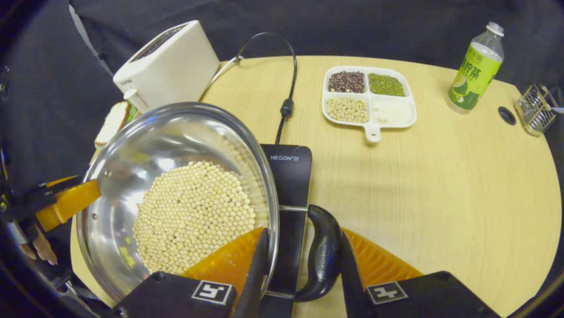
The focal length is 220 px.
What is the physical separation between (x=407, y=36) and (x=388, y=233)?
1.777ft

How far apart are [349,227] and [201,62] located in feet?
1.484

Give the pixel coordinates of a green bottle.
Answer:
[474, 71]

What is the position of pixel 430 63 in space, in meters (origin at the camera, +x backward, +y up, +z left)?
(-0.443, 0.316, -0.433)

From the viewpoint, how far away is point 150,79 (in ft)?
0.914

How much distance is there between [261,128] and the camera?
0.345 metres

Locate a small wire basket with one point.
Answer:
(537,106)

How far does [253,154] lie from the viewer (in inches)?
6.88

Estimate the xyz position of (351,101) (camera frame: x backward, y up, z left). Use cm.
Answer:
(-32.8, 11.0, -11.7)

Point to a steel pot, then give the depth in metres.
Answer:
[167,139], 0.228 metres

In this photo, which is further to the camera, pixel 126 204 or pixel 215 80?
pixel 215 80

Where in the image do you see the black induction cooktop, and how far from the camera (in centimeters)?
(288, 179), 22.7 centimeters

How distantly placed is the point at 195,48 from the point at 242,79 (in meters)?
0.136

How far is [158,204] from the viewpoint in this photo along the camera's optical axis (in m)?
0.231

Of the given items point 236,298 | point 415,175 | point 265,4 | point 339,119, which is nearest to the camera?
point 236,298

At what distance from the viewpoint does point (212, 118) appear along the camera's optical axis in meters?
0.200

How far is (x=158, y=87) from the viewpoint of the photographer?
299mm

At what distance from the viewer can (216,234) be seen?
199 mm

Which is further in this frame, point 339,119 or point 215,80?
point 215,80

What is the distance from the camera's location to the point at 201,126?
0.694 ft

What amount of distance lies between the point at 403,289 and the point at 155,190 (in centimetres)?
28.2
